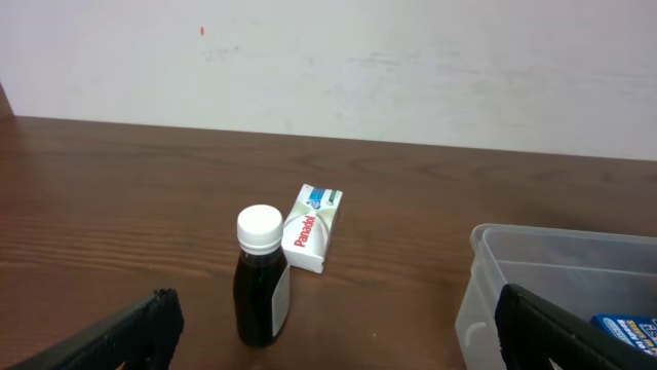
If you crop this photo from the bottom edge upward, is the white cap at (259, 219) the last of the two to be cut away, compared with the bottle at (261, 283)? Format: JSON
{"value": "yes"}
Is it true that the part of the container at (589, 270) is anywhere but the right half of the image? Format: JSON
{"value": "no"}
